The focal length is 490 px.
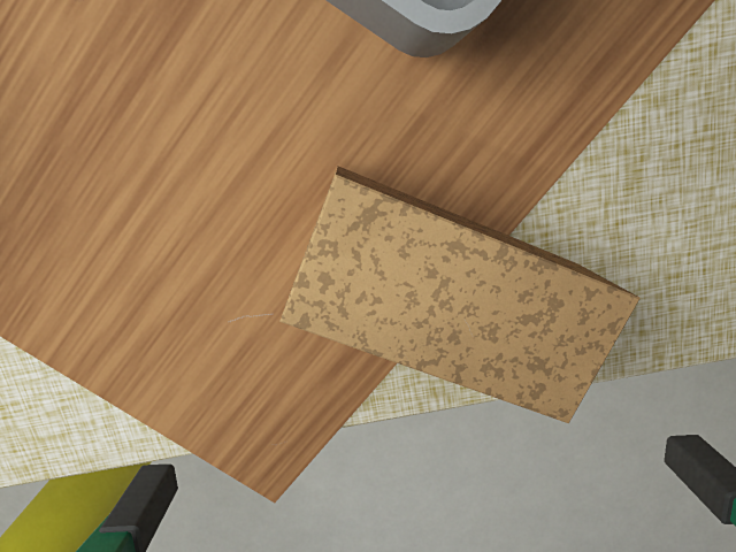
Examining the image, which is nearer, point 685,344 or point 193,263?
point 193,263

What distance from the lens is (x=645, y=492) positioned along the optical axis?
128.7 cm

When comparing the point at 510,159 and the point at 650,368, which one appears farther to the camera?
the point at 650,368

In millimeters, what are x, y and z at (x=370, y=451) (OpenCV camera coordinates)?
(7, 434, 1216)

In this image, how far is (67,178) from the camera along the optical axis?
0.210 m

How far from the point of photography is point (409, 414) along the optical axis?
0.250m

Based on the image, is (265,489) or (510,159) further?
(265,489)

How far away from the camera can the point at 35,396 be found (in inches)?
9.37

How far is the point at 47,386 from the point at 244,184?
139 millimetres

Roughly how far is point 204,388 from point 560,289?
169 millimetres

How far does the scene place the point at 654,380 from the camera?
1.197m

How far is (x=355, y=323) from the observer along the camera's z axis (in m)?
0.178

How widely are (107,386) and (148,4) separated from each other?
171 millimetres

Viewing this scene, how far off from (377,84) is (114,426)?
0.676ft

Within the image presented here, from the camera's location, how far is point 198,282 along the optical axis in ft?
0.737

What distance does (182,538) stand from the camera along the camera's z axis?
1.261m

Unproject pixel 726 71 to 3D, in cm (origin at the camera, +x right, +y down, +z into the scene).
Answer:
(15.4, -8.8, 21.1)
